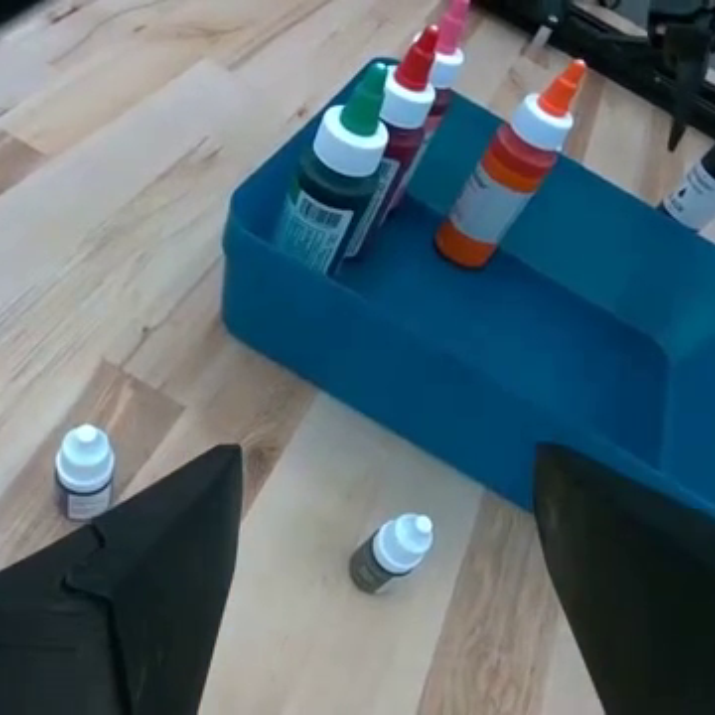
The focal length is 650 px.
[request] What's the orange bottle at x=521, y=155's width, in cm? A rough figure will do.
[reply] 3 cm wide.
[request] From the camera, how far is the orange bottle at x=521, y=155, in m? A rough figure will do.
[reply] It's about 0.32 m away.
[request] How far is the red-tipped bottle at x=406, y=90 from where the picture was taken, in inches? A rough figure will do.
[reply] Around 11 in.
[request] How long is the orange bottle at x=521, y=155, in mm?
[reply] Roughly 119 mm at its longest.
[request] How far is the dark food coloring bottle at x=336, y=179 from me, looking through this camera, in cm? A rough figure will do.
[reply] It's 26 cm away.
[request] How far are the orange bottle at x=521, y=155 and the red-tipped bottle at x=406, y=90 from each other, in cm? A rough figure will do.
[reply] roughly 8 cm
